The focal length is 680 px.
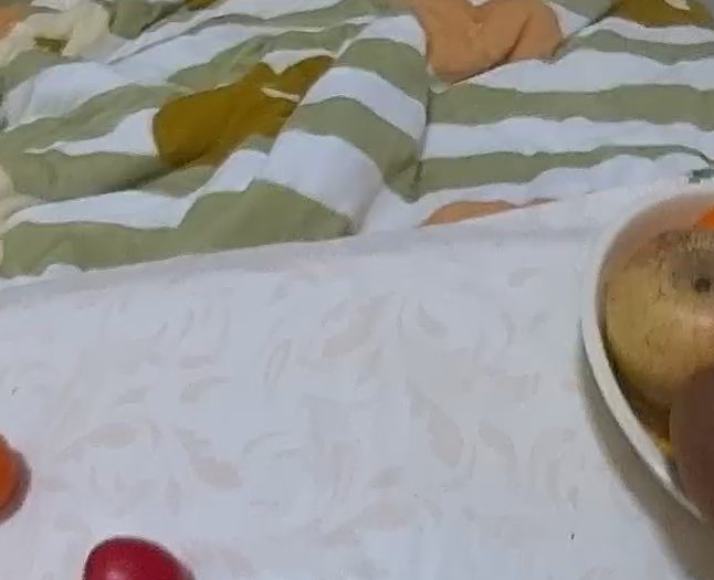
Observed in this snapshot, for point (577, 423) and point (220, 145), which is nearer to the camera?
point (577, 423)

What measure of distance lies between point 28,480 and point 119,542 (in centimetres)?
6.9

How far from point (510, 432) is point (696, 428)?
0.086 metres

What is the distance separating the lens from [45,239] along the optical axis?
0.618 meters

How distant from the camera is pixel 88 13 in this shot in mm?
920

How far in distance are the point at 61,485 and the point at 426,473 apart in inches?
5.66

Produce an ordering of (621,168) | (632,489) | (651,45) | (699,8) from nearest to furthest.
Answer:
(632,489) < (621,168) < (651,45) < (699,8)

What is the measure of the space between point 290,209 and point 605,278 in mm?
314

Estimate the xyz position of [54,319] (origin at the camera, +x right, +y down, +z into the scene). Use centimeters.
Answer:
(-14.4, 1.0, 30.3)

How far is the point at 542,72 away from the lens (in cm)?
79.7

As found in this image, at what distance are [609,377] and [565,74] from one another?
0.659 m

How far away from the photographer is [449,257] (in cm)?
31.7

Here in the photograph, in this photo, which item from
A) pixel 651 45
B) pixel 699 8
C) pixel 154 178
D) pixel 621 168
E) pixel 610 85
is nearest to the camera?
pixel 621 168

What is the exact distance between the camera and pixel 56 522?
23.3cm

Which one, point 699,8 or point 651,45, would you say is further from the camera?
point 699,8

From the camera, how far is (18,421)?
0.869 feet

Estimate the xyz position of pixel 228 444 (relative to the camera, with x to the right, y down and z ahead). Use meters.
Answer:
(-0.050, 0.058, 0.254)

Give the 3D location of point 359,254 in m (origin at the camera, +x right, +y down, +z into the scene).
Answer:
(0.001, -0.017, 0.321)

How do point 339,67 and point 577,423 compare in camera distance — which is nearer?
point 577,423

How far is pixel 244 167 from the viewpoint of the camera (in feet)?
1.862

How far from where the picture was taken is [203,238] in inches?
20.24

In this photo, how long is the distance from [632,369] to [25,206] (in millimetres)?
626

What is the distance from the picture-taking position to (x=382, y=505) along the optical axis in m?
0.234
